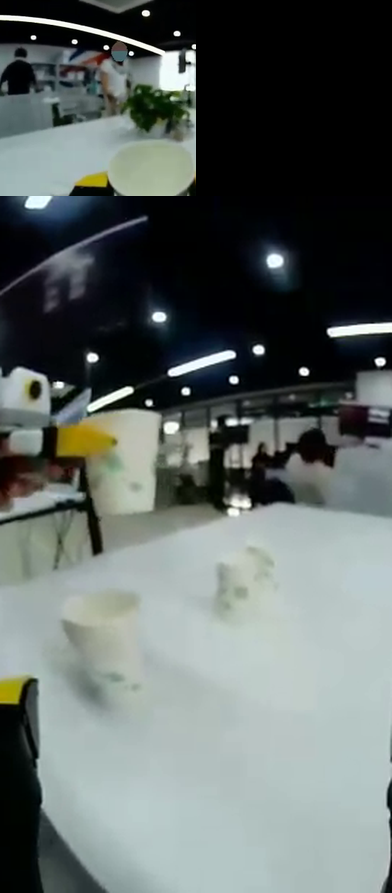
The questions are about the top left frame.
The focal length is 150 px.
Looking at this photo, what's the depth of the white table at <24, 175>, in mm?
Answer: About 468 millimeters.
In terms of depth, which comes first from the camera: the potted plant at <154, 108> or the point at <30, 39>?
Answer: The potted plant at <154, 108> sits closer.
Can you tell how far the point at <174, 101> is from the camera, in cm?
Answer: Approximately 74.6 centimeters.
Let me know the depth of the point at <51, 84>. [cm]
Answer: About 523.7 centimeters.
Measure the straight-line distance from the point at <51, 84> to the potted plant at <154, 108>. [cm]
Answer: Looks like 496.8 centimeters.
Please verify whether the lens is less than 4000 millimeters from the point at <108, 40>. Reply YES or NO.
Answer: NO
